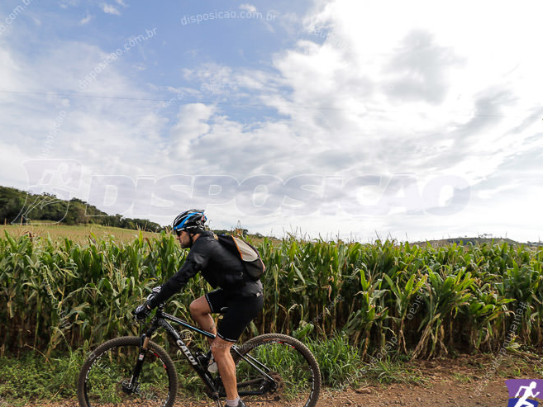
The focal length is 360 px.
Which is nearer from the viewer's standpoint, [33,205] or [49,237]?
[49,237]

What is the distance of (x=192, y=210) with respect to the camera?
3.64 m

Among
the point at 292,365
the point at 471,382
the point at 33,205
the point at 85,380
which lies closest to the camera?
the point at 85,380

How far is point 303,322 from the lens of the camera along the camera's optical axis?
17.2 feet

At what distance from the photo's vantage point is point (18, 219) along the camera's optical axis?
5885 millimetres

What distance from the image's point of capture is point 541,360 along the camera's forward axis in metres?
6.34

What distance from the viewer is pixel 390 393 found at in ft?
15.8

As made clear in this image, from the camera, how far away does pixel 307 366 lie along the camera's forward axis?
4222 millimetres

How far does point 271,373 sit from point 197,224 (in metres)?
1.81

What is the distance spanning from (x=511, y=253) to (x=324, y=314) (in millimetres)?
5226

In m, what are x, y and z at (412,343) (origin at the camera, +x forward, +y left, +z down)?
(5.93, -2.20, 2.24)

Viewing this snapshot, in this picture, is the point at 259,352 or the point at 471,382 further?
the point at 471,382

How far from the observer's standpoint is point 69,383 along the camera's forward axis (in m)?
4.24

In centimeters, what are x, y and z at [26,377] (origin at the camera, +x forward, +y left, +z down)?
(429, 314, 224)

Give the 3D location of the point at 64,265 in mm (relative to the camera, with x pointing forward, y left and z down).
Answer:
(5055, 3063, 919)

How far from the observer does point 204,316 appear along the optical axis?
367 centimetres

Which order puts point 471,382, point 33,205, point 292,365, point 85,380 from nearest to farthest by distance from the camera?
point 85,380 < point 292,365 < point 471,382 < point 33,205

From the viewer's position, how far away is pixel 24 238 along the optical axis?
5128 millimetres

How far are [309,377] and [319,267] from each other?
1.78 meters

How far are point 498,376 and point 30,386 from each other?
6.55m

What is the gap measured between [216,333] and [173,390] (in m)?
0.77

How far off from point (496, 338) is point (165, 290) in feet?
19.5

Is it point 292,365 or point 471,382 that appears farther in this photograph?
point 471,382
